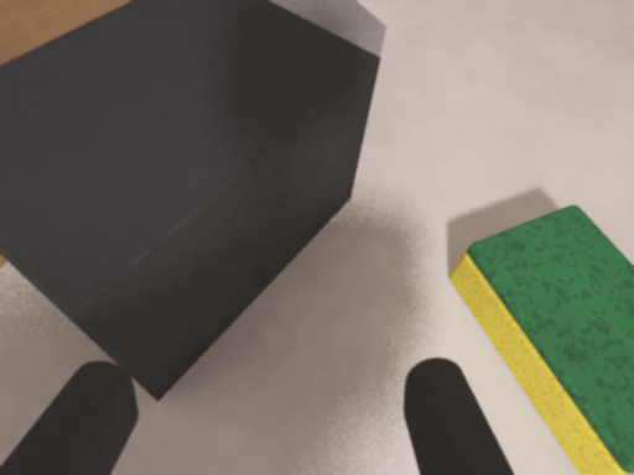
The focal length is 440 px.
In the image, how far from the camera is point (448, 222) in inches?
9.42

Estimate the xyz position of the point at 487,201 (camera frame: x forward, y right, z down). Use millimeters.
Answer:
(249, 96, -21)

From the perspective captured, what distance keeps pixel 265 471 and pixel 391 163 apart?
17.3 cm

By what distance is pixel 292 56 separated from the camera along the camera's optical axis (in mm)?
165

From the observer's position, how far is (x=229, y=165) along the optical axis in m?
0.134

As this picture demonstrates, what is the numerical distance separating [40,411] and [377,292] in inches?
5.89

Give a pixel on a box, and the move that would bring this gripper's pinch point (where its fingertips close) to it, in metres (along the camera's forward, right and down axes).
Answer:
[175,167], offset (0.031, -0.032, -0.057)

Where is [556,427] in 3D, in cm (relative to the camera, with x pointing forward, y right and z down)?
(17.7, 9.6, 7.6)

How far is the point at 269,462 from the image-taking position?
0.560 ft

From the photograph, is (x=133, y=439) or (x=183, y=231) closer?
(x=183, y=231)

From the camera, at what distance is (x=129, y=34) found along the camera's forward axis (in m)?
0.165

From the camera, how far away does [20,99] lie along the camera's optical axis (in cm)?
14.3

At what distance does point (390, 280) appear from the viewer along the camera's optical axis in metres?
0.217

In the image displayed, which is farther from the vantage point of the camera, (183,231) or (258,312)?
(258,312)

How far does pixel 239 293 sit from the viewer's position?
186 millimetres

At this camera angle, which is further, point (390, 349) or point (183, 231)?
point (390, 349)

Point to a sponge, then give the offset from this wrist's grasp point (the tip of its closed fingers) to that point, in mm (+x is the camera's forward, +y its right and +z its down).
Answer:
(562, 329), offset (74, 107, 0)

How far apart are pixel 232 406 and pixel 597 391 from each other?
5.47 inches
